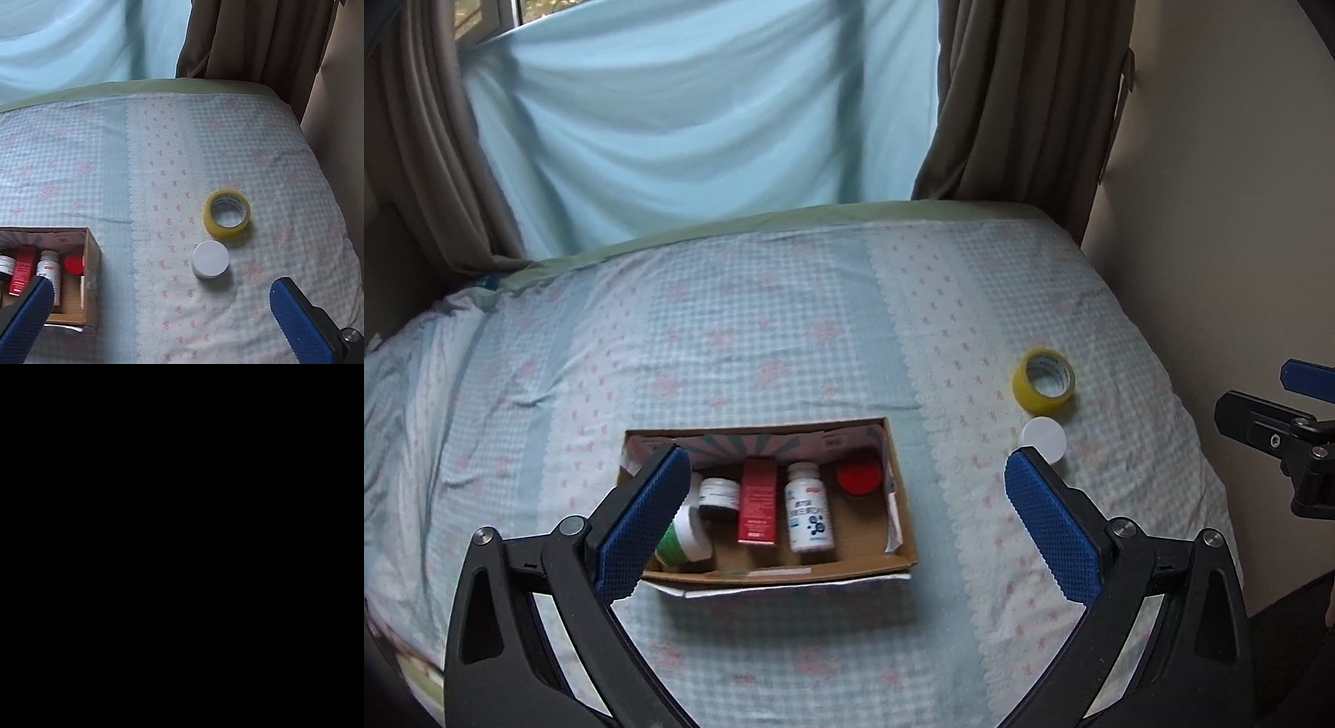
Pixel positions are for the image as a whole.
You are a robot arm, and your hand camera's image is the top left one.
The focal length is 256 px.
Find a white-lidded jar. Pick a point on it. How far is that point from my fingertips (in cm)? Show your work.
Where the fingertips would meet: pixel (162, 277), depth ≈ 12.9 cm
White-lidded jar: pixel (211, 259), depth ≈ 44.8 cm
Forward = object depth - fingertip depth = 44.8 - 12.9 = 31.9 cm
Right of the fingertips ≈ 9.1 cm
Down from the fingertips ≈ 5.9 cm
Straight-line distance = √(forward² + right² + down²) = √(31.9² + 9.1² + 5.9²) = 33.7 cm
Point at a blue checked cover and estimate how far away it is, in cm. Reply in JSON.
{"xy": [76, 180], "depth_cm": 58.2}
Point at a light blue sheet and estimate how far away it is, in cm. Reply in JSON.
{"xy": [35, 25], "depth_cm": 69.6}
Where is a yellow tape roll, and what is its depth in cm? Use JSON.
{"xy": [228, 213], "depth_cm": 53.3}
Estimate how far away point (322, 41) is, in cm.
56.2
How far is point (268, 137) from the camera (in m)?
0.63
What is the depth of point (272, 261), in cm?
47.6
